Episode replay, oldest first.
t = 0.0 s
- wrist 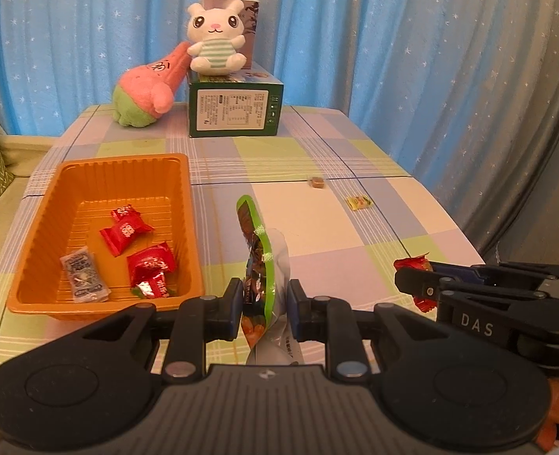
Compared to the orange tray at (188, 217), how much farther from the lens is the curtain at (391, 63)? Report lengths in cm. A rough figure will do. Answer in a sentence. The front-to-back separation from the orange tray at (188, 217) back to the curtain at (391, 63) is 51cm.
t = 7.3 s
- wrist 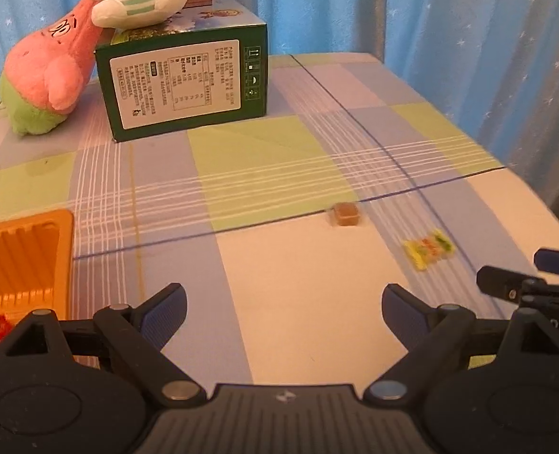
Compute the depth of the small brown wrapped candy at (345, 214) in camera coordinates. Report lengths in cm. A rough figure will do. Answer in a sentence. The distance from the camera to the small brown wrapped candy at (345, 214) comes out to 33cm.
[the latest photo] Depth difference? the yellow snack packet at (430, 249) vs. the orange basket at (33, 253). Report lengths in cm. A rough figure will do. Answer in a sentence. The depth of the yellow snack packet at (430, 249) minus the depth of the orange basket at (33, 253) comes out to 7cm.
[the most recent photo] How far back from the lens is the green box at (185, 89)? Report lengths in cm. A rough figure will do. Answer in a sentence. Seen from the camera, the green box at (185, 89) lies at a depth of 39cm.
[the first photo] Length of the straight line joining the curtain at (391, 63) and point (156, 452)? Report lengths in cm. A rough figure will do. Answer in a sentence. The direct distance between the curtain at (391, 63) and point (156, 452) works out to 109cm.
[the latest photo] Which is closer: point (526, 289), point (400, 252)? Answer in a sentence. Comparing how far point (526, 289) and point (400, 252) are from the camera, the nearer is point (526, 289).
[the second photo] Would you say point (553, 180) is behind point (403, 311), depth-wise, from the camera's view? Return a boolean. True
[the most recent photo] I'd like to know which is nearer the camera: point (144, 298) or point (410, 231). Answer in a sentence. Of point (144, 298) and point (410, 231), the camera is closer to point (144, 298).
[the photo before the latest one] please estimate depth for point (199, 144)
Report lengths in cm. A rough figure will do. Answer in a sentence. The scene depth at point (199, 144) is 59cm.
